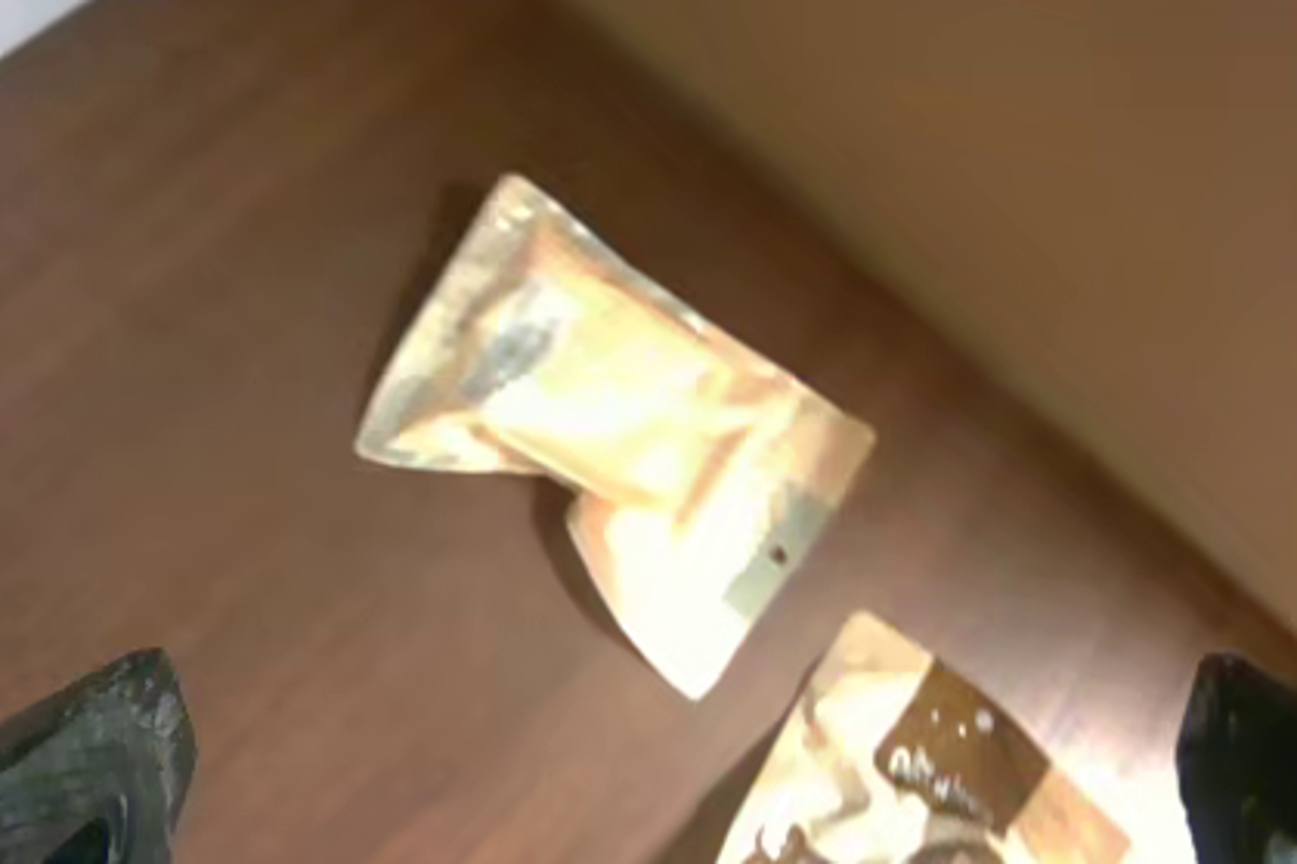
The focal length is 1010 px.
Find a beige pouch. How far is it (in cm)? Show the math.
Position in the image: (561, 379)
Endpoints: (424, 306), (791, 571)
Size in pixels = √((791 − 424)² + (571 − 306)²) = 453 px
True size ≈ 22.1 cm
Distance = focal length × true size / size in pixels = 1010 × 22.1 / 453 = 49.3 cm
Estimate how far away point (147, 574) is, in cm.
44.5
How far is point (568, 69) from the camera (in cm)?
56.9
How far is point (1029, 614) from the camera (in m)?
0.511
